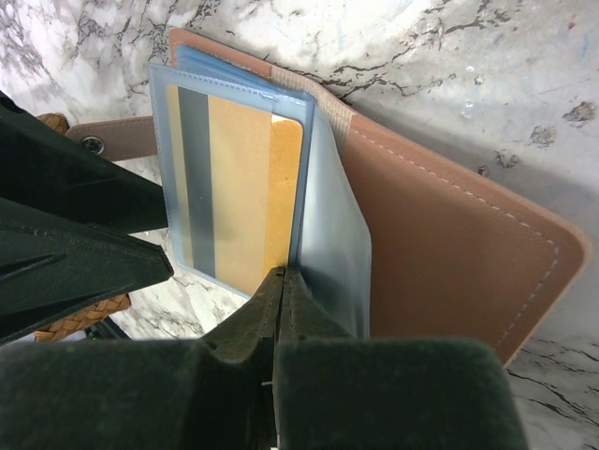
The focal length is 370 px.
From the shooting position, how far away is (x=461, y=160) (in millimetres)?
90

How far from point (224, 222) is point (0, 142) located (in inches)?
3.71

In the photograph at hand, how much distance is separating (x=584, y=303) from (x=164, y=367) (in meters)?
0.09

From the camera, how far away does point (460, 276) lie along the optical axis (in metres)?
0.10

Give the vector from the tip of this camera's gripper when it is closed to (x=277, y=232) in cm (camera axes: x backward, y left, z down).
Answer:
(0.8, 0.4, -1.7)

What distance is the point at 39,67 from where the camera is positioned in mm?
303

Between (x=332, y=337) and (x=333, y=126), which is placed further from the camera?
(x=333, y=126)

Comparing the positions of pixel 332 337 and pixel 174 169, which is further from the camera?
pixel 174 169

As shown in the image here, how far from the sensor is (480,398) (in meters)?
0.03

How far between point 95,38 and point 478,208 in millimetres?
228

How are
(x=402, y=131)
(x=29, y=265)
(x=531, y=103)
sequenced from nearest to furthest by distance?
(x=531, y=103), (x=402, y=131), (x=29, y=265)

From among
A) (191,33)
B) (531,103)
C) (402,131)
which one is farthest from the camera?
(191,33)

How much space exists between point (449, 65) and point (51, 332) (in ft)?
1.20

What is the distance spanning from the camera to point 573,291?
8.3cm

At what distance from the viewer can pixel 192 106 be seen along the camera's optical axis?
0.429 ft

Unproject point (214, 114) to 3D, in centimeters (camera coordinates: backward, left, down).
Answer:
(-12.8, 3.1, -3.9)

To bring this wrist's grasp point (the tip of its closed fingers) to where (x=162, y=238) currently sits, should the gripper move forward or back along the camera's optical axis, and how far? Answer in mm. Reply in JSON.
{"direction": "forward", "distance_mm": 97}

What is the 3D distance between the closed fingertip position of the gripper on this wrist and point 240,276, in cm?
2.7

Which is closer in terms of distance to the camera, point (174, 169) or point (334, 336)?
point (334, 336)

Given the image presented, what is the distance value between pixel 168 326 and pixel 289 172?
23.5 cm

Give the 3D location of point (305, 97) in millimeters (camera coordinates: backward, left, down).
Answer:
(-112, -1, -40)

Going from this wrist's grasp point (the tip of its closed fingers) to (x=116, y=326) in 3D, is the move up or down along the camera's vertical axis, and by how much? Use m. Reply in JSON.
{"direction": "down", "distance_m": 0.104}

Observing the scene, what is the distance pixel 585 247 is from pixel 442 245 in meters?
0.03

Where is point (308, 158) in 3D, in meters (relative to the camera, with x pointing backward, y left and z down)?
(-0.120, -0.002, -0.022)

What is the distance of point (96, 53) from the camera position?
21.6 centimetres

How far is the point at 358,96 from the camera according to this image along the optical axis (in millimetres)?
104

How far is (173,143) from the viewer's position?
0.14 metres
